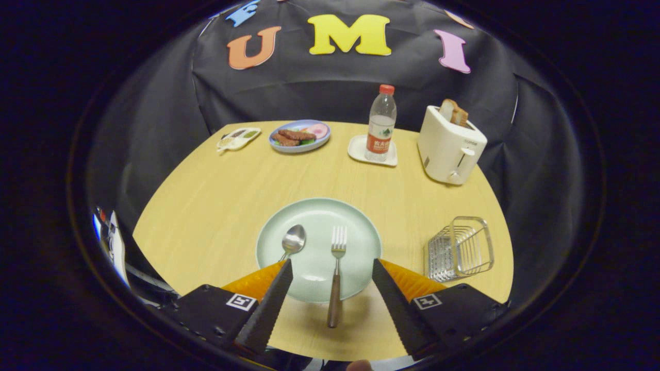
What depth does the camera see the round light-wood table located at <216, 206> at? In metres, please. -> Roughly 0.32 metres
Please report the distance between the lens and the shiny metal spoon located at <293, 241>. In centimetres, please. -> Roughly 26 centimetres
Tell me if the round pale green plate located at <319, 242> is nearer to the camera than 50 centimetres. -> Yes
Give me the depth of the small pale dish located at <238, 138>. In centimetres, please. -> Roughly 52 centimetres
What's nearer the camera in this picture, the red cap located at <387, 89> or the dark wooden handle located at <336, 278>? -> The dark wooden handle
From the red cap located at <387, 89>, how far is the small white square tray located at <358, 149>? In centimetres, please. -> Roughly 23 centimetres
